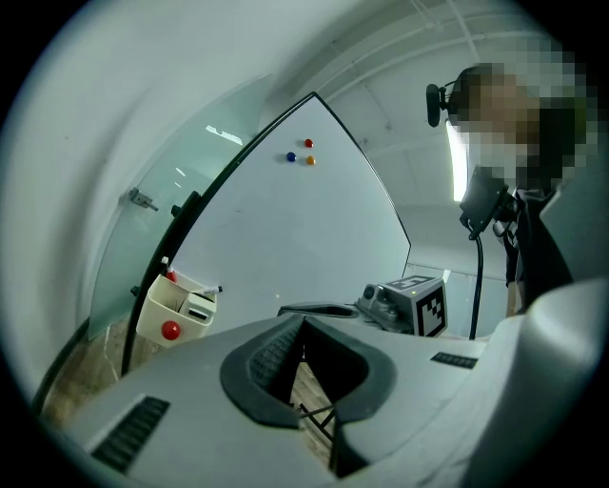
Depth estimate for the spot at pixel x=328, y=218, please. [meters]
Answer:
around 0.463 m
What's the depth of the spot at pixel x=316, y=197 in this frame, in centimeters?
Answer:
around 43.0 cm
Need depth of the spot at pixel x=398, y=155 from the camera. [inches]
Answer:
around 80.7 in
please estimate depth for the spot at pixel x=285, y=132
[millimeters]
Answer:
around 356 mm
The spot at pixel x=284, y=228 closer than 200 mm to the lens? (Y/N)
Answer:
N
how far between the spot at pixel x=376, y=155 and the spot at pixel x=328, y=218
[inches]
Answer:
around 107.0 in
